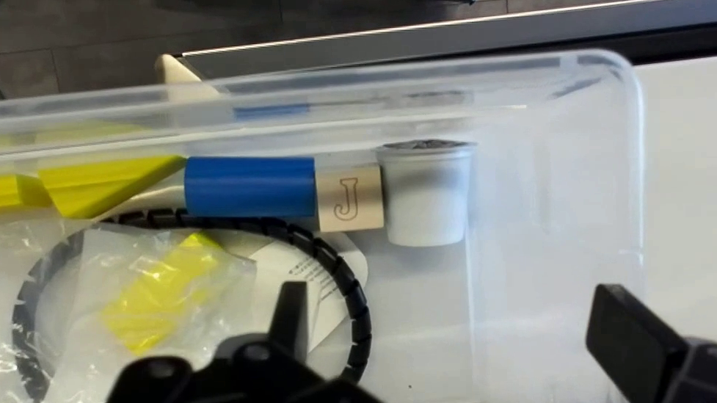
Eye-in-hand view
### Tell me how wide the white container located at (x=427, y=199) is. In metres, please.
Something like 0.044 m.

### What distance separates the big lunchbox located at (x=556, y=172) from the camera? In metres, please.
The big lunchbox located at (x=556, y=172) sits about 0.292 m away.

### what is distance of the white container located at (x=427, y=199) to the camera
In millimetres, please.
Its depth is about 270 mm.

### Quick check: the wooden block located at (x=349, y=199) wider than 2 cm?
yes

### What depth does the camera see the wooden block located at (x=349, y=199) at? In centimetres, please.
I'd say 26.2 cm.

